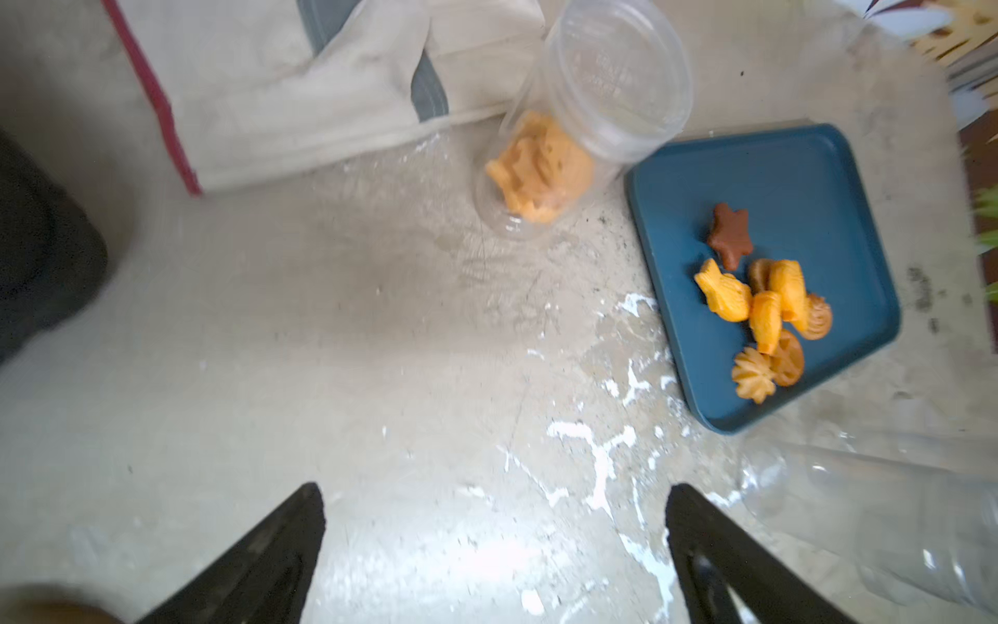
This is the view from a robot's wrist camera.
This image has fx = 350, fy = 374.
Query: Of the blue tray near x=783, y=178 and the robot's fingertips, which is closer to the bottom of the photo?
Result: The robot's fingertips.
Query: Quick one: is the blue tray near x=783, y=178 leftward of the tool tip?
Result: No.
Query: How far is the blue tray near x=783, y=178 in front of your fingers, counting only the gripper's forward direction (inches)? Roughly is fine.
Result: Roughly 12 inches.
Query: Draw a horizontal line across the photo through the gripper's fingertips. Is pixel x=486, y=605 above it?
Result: No.
